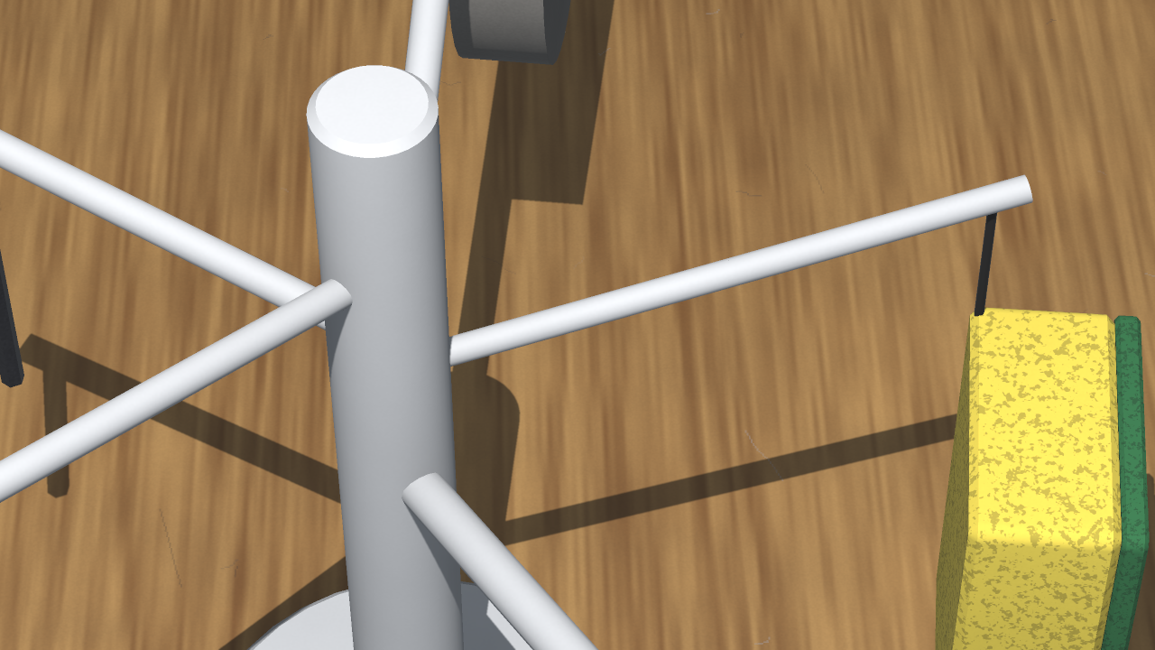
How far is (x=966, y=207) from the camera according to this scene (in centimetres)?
75.7

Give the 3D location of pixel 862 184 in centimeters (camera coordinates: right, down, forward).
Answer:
(8.7, -4.3, 102.2)

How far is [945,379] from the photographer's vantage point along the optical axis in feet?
3.178

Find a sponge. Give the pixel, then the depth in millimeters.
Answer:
(1045, 486), 754 millimeters

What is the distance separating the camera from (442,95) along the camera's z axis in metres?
1.048

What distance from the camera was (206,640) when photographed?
0.907 m

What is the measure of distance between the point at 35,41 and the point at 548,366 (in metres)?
0.215

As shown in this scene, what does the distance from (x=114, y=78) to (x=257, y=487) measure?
17.6 centimetres

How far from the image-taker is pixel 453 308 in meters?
0.988

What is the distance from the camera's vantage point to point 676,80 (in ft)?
3.453

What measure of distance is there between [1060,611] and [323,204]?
19.7 centimetres

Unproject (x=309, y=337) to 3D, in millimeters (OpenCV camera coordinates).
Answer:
(-79, 4, 980)

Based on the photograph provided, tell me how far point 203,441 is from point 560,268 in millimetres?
122

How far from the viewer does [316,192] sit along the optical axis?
70.6cm

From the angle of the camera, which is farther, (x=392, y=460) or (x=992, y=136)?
(x=992, y=136)

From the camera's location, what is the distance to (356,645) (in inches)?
32.47

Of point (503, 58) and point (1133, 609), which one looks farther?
point (503, 58)

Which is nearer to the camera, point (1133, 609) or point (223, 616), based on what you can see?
point (1133, 609)
